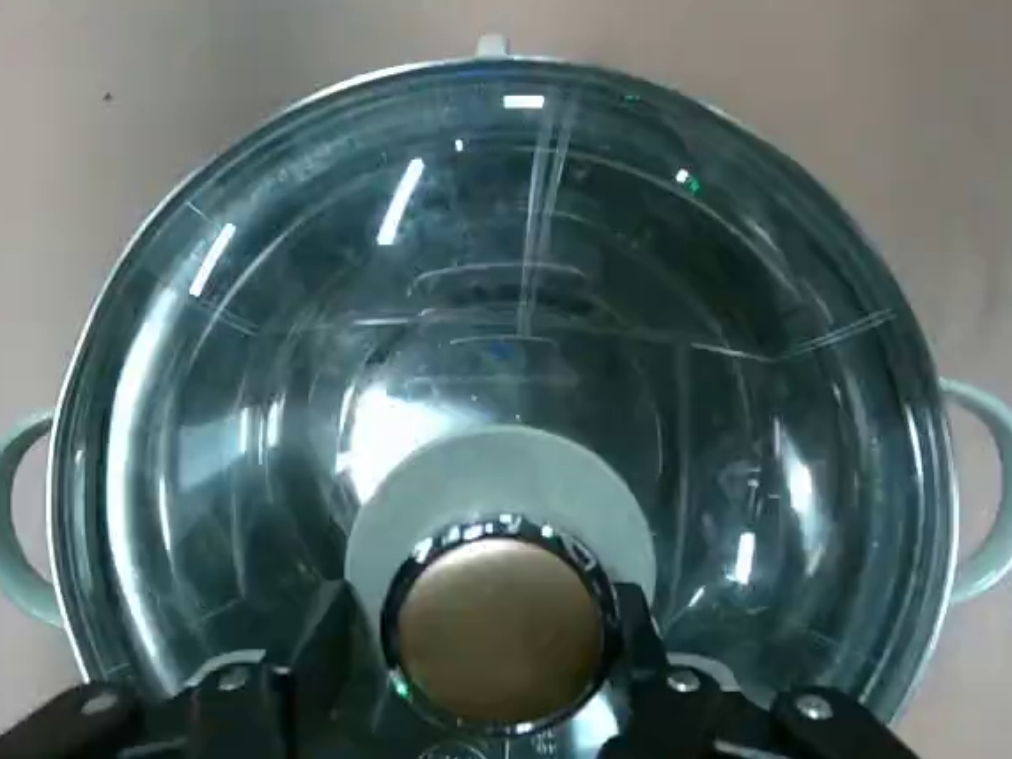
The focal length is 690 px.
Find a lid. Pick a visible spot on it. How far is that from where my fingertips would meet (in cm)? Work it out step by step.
Where the fingertips would meet: at (480, 612), depth ≈ 15.6 cm
Lid: at (452, 256), depth ≈ 17.9 cm
Ahead = object depth - fingertip depth = 17.9 - 15.6 = 2.3 cm
Right of the fingertips ≈ -0.8 cm
Down from the fingertips ≈ -8.5 cm
Total distance = sqrt(ahead^2 + right^2 + down^2) = sqrt(2.3^2 + (-0.8)^2 + (-8.5)^2) = 8.8 cm
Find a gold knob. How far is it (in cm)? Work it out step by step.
Pixel: (500, 641)
Edges: (397, 633), (601, 633)
Size in pixels = 601 - 397 = 204 px
Physical size ≈ 3.7 cm
Distance = focal length * physical size / size in pixels = 690 * 3.7 / 204 = 12.5 cm
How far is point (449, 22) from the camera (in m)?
0.299
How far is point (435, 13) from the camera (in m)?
0.299
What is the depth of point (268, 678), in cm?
10.9
